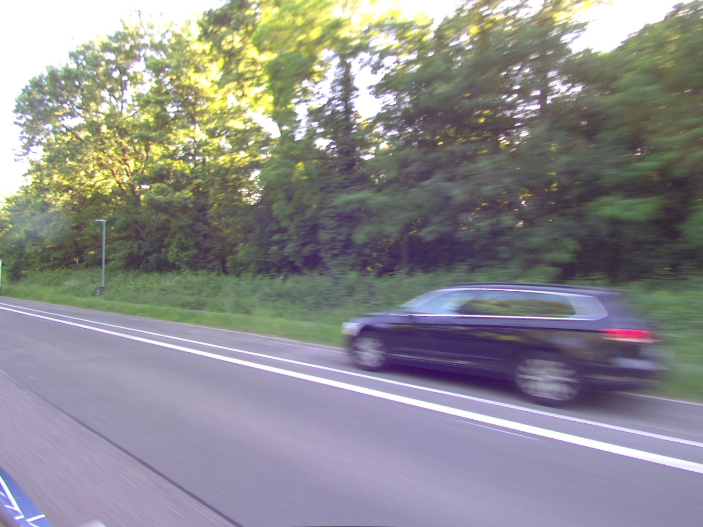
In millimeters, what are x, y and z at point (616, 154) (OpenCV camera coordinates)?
(7675, -3080, 12767)

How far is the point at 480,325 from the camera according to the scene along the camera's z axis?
19.0ft

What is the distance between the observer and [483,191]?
14.1 meters

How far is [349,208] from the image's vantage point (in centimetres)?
1821

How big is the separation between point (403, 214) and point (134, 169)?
36185 millimetres

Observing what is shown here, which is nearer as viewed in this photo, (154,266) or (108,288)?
(108,288)

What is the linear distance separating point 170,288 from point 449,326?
2192cm

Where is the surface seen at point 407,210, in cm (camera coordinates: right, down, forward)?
(220, -203, 1731)

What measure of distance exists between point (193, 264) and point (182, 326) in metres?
20.7

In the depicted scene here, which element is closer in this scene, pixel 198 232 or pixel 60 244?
pixel 198 232

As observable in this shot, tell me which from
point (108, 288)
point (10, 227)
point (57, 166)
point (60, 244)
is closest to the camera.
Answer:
point (108, 288)

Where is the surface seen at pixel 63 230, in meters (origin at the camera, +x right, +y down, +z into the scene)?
(-27.89, -3.10, 42.21)

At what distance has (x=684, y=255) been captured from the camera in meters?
20.2

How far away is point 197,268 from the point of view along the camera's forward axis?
33.6 meters

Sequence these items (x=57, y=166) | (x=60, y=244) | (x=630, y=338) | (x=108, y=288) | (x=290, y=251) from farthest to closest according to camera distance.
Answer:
(x=60, y=244) → (x=57, y=166) → (x=108, y=288) → (x=290, y=251) → (x=630, y=338)

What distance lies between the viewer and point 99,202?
4596cm

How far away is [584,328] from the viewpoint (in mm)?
5066

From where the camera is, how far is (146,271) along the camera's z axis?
123 ft

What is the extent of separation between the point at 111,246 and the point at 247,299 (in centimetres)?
2635

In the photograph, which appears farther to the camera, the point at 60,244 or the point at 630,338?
the point at 60,244

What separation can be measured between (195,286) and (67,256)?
33418 millimetres

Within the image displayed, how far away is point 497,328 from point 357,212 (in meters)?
14.3

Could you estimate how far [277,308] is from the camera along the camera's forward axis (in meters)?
17.7
